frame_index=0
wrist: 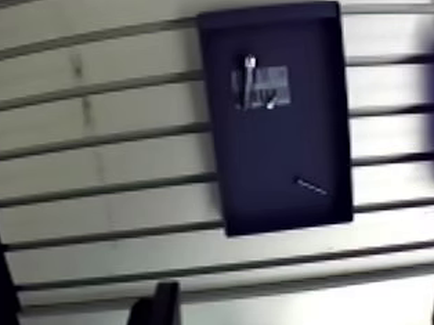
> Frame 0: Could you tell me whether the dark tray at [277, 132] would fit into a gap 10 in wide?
yes
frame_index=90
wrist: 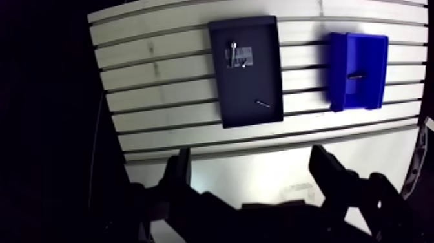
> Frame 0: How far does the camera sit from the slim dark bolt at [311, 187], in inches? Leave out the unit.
20.0
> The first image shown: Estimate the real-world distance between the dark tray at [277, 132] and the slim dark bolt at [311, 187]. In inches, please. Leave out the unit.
2.5
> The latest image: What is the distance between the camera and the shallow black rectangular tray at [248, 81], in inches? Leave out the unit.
18.9
